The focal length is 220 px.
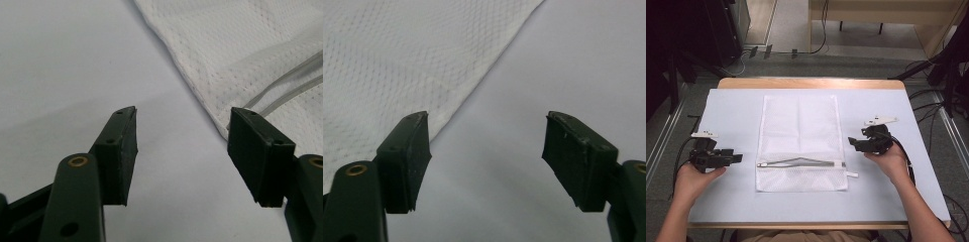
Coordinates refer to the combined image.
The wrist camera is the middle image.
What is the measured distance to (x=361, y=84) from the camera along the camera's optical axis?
173mm

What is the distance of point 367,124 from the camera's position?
0.509 ft

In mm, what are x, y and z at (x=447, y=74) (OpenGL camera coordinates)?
(-30, 37, -175)

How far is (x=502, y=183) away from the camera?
0.136 metres

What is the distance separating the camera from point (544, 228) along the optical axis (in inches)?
4.86

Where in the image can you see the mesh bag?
[378, 65]

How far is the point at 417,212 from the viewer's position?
127mm

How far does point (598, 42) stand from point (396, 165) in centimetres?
19.7

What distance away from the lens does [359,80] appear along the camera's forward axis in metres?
0.175

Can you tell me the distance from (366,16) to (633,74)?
247 mm

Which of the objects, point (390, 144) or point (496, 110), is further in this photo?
point (496, 110)

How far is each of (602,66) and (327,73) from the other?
22.7cm

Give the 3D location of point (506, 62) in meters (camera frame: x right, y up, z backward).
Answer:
(0.018, 0.049, -0.184)

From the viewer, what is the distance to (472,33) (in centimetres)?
19.8

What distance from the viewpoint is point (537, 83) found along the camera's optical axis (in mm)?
173

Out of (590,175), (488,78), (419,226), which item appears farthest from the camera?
(488,78)

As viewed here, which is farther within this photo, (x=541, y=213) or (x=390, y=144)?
(x=541, y=213)

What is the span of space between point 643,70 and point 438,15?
0.185 meters
